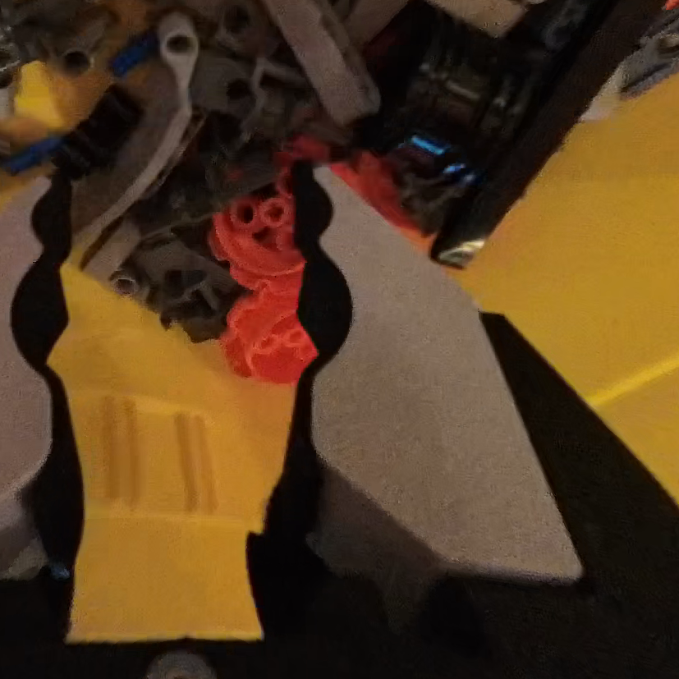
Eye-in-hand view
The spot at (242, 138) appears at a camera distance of 140 millimeters.
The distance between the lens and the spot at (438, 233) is 171 millimeters.
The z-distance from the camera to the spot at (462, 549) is 72 millimeters.
